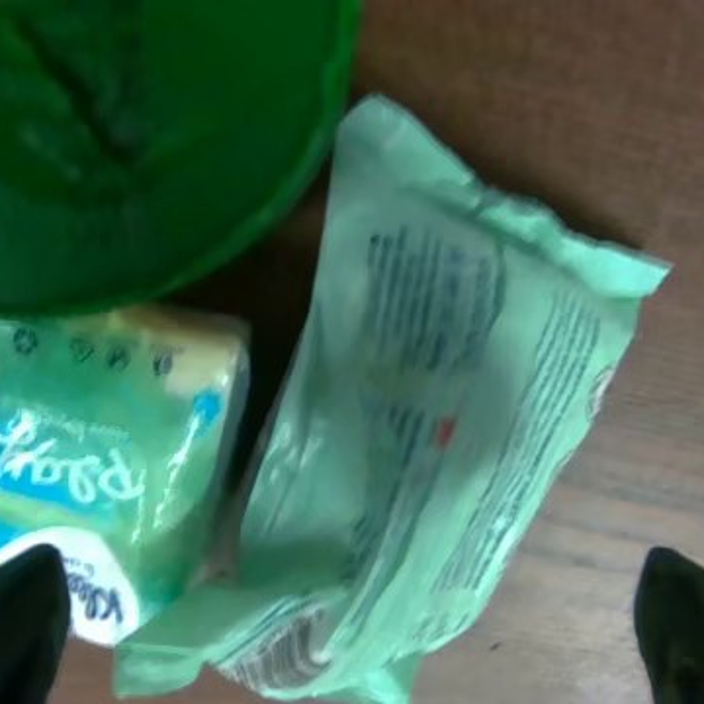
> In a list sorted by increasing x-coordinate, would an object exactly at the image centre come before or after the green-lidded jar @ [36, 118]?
After
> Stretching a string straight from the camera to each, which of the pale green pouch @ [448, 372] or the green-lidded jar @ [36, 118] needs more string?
The pale green pouch
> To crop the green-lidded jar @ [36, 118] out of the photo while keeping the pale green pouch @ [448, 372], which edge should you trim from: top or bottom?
Top
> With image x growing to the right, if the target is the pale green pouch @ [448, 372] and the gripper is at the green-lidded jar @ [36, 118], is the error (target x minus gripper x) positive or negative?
Positive
